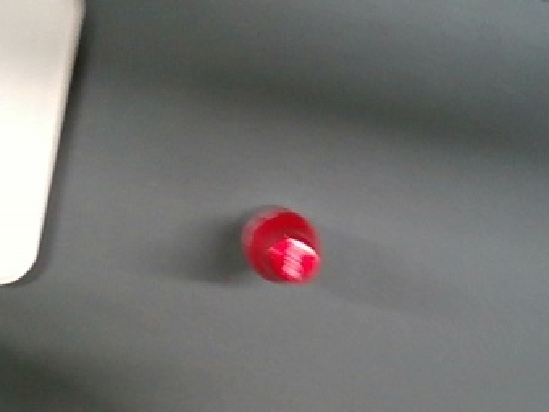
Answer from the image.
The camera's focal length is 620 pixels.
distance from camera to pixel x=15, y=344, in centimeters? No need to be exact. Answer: The depth is 54 centimeters.
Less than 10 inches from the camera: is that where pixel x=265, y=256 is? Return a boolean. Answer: false
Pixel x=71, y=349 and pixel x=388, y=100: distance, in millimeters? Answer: The distance is about 362 millimeters.
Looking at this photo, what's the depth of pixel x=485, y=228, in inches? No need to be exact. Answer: Roughly 23 inches.
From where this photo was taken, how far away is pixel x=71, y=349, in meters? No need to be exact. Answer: Approximately 0.54 meters.
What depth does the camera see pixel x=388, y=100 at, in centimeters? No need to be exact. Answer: Around 57 centimeters.
